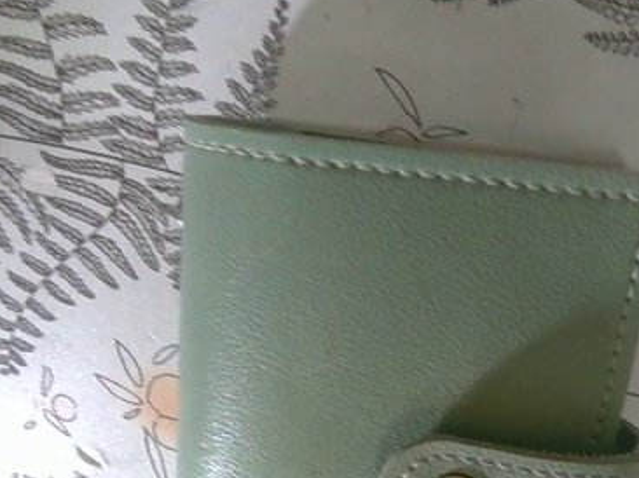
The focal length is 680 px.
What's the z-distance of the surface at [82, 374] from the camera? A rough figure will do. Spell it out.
One hundred forty-two millimetres.
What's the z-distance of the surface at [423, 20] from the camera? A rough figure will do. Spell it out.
One hundred eleven millimetres.
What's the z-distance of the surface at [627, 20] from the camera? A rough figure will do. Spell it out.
One hundred four millimetres.
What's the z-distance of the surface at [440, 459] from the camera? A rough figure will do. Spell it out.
One hundred one millimetres.
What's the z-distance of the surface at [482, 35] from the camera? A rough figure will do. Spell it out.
One hundred ten millimetres.
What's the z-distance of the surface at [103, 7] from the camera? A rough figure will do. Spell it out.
One hundred twenty-three millimetres.
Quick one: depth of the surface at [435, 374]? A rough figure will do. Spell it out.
One hundred three millimetres.
